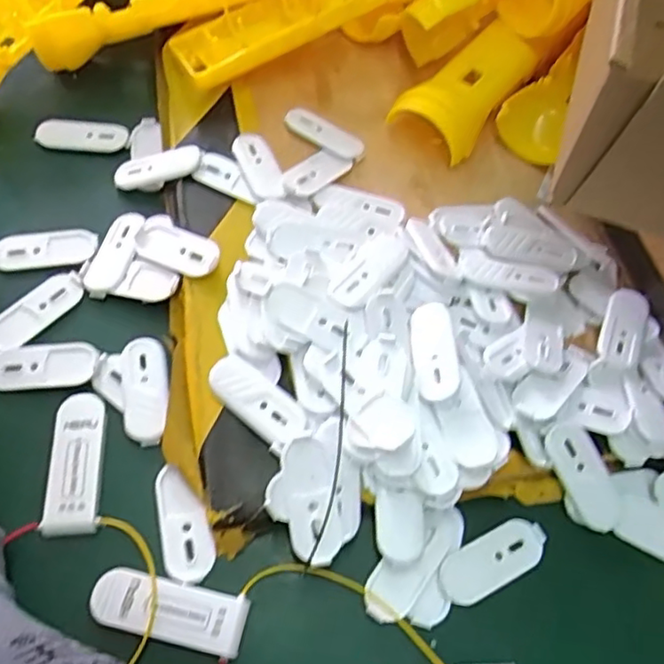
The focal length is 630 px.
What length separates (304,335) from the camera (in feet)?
0.909

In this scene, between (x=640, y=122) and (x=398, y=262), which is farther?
(x=398, y=262)

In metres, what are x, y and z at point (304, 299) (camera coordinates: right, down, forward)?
(-0.012, -0.014, 0.282)

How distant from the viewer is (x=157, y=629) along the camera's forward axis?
238 millimetres

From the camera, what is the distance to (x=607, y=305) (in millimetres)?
308

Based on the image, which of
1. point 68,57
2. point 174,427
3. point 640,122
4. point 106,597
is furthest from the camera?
point 68,57

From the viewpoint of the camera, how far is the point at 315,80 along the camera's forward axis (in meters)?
0.375

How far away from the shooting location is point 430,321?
28.5 cm

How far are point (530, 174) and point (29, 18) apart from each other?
0.288m

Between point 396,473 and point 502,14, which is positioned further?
point 502,14

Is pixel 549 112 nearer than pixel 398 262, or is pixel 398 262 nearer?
pixel 398 262

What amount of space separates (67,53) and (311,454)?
269 millimetres

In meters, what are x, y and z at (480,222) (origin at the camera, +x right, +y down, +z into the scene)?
(0.076, -0.056, 0.323)

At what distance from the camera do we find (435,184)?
1.138 ft

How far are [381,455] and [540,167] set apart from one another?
200mm

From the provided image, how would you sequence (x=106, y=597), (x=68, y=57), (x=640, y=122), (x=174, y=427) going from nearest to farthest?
(x=640, y=122) → (x=106, y=597) → (x=174, y=427) → (x=68, y=57)

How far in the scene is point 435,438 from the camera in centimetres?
25.9

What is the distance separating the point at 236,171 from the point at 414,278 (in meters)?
0.113

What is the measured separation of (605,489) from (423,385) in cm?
9.1

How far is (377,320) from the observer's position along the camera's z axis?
11.11 inches

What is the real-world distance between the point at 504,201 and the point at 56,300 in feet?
0.758

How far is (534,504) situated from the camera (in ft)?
0.903

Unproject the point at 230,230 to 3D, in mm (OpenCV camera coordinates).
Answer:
(-51, -51, 320)
